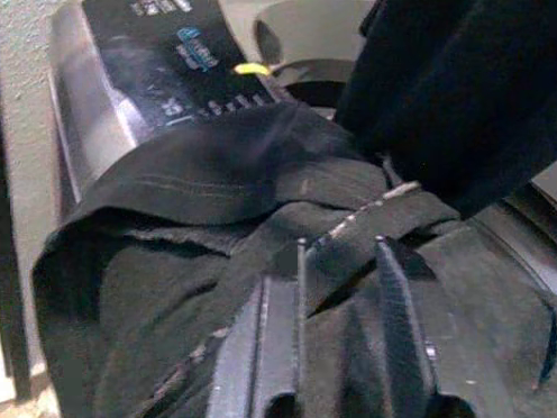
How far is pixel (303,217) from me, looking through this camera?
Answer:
14.4cm.
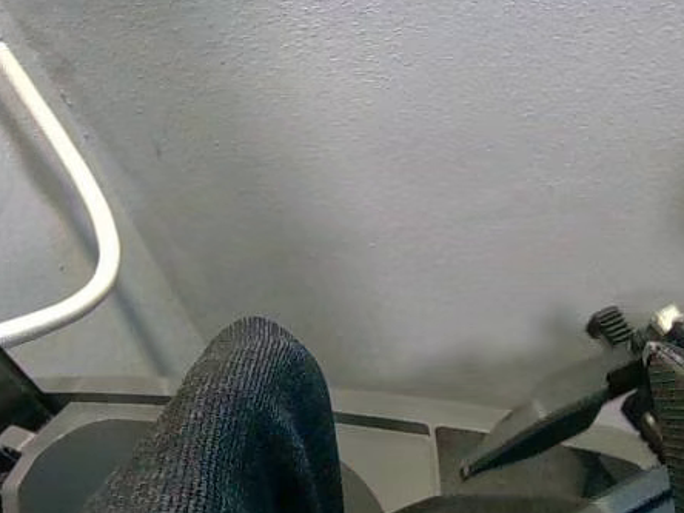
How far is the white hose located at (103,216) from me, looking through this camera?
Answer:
54.8cm.
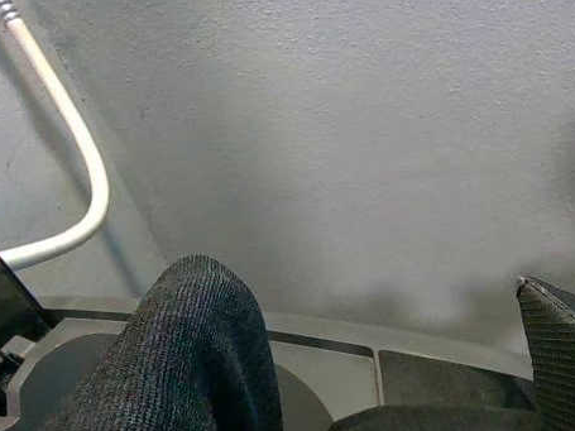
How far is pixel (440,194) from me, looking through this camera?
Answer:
59.4cm.
